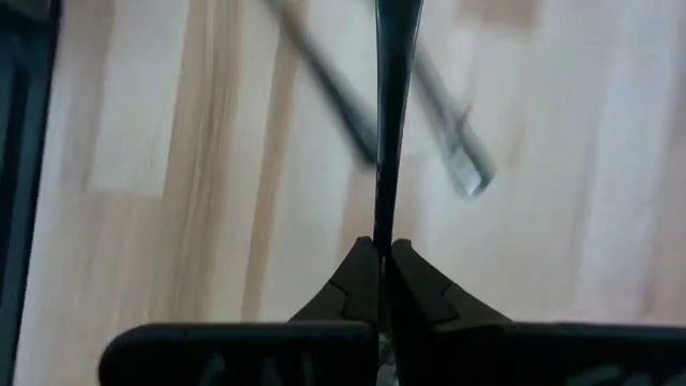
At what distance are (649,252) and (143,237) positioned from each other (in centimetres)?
28.0

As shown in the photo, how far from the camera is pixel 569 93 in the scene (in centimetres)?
19.5

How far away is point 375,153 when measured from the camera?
7.19 inches

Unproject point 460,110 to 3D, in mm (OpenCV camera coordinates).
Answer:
(64, -45, 189)

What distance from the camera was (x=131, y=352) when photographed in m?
0.036

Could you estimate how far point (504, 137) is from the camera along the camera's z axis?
0.191 metres

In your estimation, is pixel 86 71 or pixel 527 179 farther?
pixel 527 179

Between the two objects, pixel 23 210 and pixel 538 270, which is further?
pixel 538 270

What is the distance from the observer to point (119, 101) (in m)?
0.170

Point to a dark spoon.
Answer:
(385, 128)

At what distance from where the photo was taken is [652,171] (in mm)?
200

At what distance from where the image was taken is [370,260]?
8.6 cm

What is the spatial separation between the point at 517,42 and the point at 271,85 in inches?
5.40

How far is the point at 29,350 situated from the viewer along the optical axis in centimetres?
16.7

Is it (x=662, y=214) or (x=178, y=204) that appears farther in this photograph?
(x=662, y=214)

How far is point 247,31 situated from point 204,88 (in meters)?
0.036

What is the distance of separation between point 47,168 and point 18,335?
0.082 m

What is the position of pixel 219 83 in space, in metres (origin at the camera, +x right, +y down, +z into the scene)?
(-0.063, -0.056, 0.175)
